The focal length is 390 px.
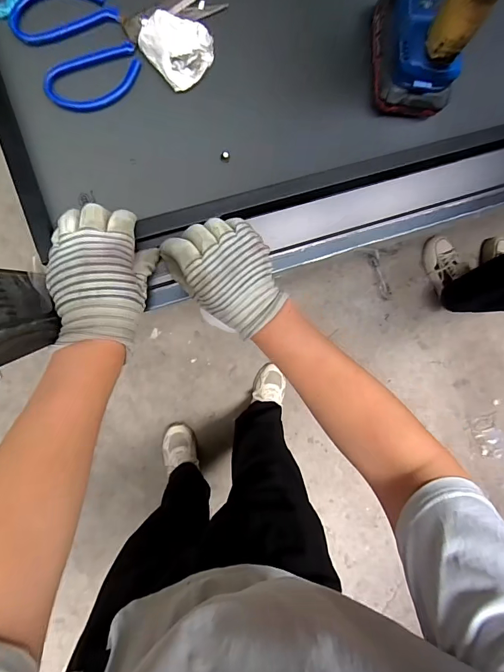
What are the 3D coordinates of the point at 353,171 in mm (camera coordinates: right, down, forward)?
(107, -174, 407)

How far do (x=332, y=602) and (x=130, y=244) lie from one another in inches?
13.49

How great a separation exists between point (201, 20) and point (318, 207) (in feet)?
2.290

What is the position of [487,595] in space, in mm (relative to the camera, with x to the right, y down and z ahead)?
(138, 152, 227)

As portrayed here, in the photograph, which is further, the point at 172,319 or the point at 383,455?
the point at 172,319

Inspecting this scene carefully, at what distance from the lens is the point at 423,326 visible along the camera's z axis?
1388 mm

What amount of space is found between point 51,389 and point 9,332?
0.069 meters

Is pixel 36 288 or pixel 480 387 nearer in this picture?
pixel 36 288

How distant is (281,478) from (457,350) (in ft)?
3.110

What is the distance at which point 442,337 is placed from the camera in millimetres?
1362

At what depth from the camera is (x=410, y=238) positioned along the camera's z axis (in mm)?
1290

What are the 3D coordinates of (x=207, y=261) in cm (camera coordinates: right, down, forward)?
(-3.9, -6.7, 35.1)

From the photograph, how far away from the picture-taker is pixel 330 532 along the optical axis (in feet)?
4.493

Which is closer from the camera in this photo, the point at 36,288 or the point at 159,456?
the point at 36,288

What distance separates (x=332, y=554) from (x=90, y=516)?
0.817 metres

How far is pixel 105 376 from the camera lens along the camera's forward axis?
0.319 meters

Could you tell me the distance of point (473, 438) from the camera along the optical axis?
4.732ft

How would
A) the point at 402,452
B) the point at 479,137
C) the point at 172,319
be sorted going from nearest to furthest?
the point at 402,452
the point at 479,137
the point at 172,319

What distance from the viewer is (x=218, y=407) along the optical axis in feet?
4.298

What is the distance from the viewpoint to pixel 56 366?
320 millimetres

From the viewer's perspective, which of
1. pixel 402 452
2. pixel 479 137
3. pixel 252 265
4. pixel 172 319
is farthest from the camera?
pixel 172 319

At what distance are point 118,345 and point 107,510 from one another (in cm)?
113.3

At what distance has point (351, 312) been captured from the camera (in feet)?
4.384
